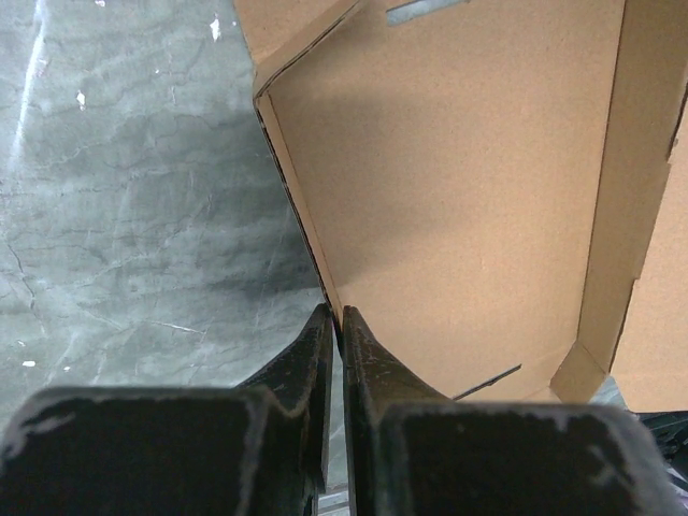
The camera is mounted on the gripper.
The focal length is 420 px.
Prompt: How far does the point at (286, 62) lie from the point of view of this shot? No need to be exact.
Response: 11 cm

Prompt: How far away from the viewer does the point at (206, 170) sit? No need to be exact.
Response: 12 cm

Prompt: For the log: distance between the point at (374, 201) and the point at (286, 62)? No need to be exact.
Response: 6 cm

